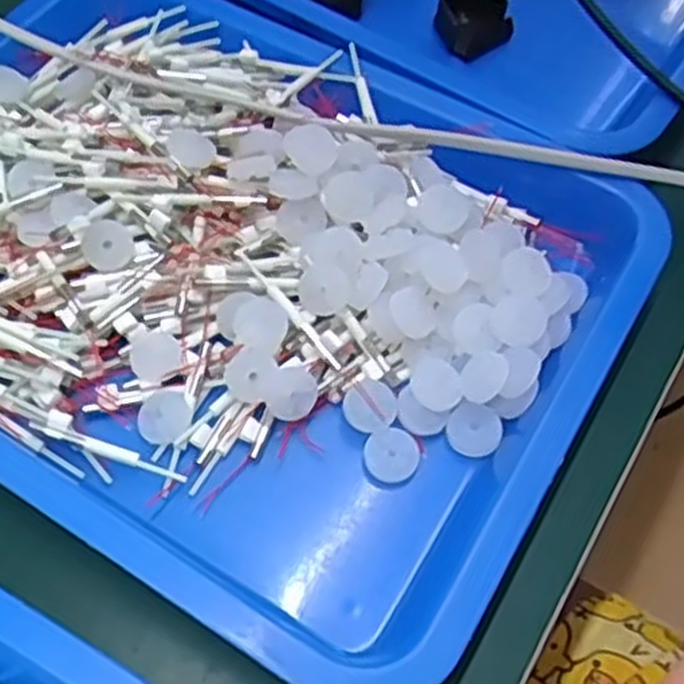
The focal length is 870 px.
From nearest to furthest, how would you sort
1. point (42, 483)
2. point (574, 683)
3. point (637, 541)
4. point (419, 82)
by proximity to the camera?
point (42, 483) < point (419, 82) < point (574, 683) < point (637, 541)

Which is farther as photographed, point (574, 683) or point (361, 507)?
point (574, 683)

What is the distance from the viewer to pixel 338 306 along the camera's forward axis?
34.9 cm

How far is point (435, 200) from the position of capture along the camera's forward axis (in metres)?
0.37

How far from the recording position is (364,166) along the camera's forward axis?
37.9 centimetres

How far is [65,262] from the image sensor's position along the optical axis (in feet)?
1.15

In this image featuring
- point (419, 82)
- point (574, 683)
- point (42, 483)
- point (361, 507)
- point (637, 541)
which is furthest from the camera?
point (637, 541)

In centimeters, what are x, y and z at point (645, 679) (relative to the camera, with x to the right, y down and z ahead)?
(17.8, 20.0, 53.1)

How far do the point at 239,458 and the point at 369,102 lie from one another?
182 millimetres

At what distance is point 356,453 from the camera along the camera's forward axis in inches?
13.51

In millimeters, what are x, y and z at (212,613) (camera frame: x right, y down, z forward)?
(-42, 88, 276)

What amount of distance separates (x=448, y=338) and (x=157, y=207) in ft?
0.43

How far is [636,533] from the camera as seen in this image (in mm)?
1400

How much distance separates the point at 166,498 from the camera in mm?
322

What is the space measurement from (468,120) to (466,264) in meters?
0.09

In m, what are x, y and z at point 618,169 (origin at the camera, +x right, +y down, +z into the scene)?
(0.120, -0.075, 0.393)

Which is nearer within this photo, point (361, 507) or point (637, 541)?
point (361, 507)

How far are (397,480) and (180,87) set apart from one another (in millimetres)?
202

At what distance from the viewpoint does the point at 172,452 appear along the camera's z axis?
330 mm

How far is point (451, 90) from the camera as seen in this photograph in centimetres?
41.8

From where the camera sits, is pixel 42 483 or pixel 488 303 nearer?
pixel 42 483

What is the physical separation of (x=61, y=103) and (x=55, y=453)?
0.17 m

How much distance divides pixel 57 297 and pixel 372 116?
0.17 meters
